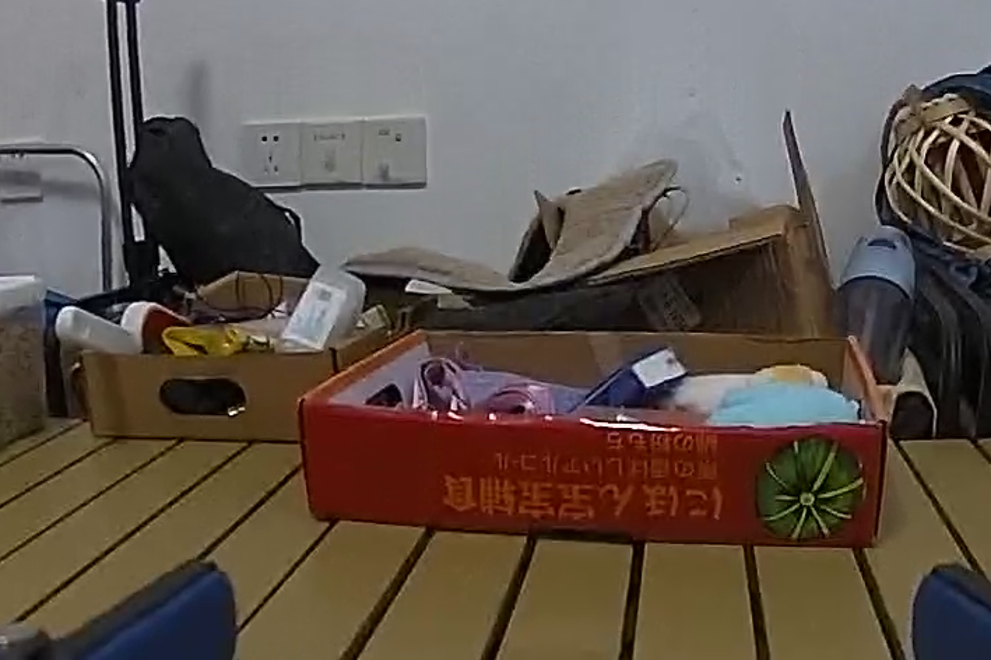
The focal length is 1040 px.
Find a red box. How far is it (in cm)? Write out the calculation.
Pixel: (376, 463)
Edge pixels: (300, 423), (885, 445)
Size in pixels = sqrt((885 - 300)**2 + (445 - 423)**2) = 585 px
True size ~ 32.0 cm
Distance from the camera = focal length * true size / size in pixels = 1040 * 32.0 / 585 = 56.9 cm
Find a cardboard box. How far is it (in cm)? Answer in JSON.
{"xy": [136, 393], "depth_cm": 74.8}
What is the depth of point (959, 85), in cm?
111.8
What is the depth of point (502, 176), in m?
1.303
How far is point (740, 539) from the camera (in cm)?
54.3
